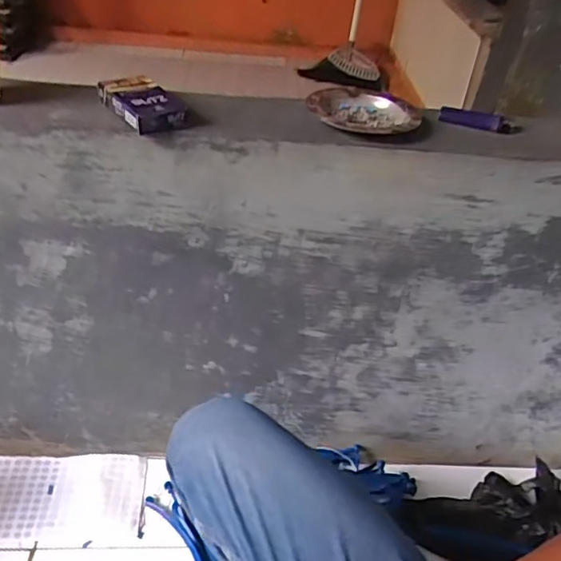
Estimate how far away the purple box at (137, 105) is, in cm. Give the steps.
Opposite edges: (97, 84), (186, 121)
True size: about 9.4 cm
Apparent size = sqrt((186 - 97)^2 + (121 - 84)^2) = 96 px
Focal length: about 560 px
Distance = focal length * true size / apparent size = 560 * 9.4 / 96 = 54.8 cm
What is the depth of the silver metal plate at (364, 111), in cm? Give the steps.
Opposite edges: (305, 100), (421, 124)
True size: about 12.5 cm
Apparent size = sqrt((421 - 305)^2 + (124 - 100)^2) = 118 px
Distance = focal length * true size / apparent size = 560 * 12.5 / 118 = 59.3 cm
